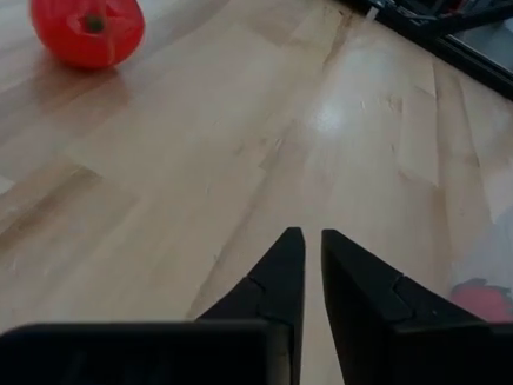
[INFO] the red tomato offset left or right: 114 mm left
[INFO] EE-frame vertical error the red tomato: 73 mm up
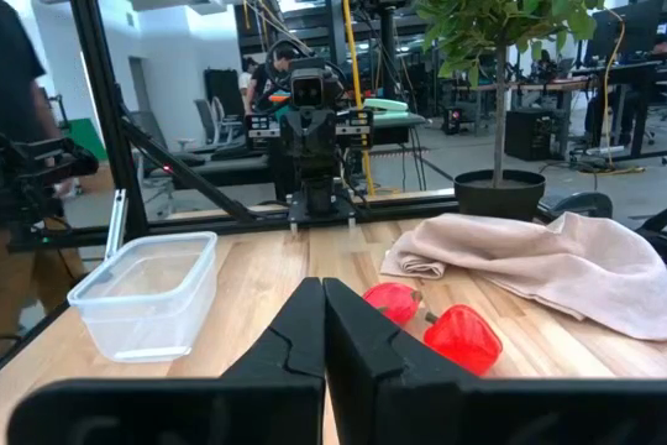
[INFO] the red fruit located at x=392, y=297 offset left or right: 94 mm right
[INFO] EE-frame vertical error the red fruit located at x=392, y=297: 156 mm down
